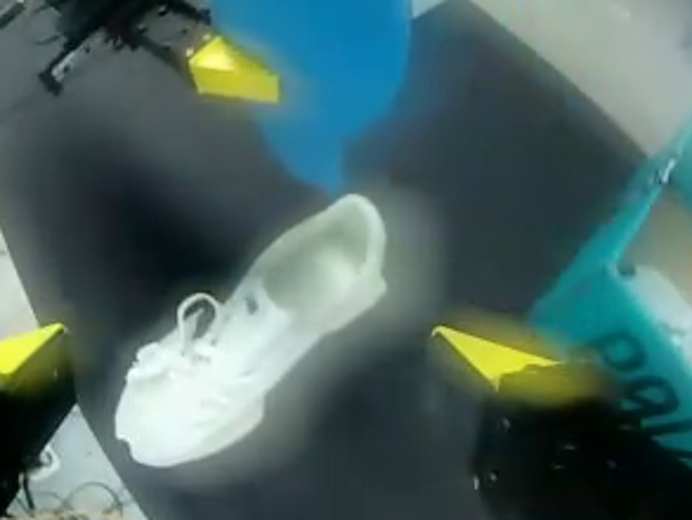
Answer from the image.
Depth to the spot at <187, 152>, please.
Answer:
Around 524 millimeters.
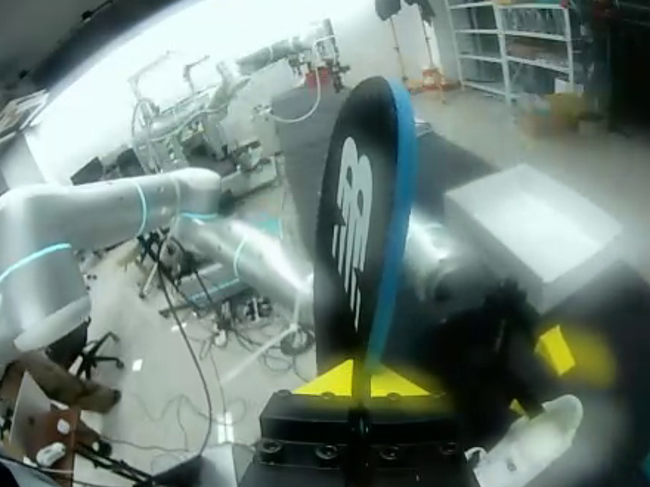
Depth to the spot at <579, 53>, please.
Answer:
Around 1914 millimeters.
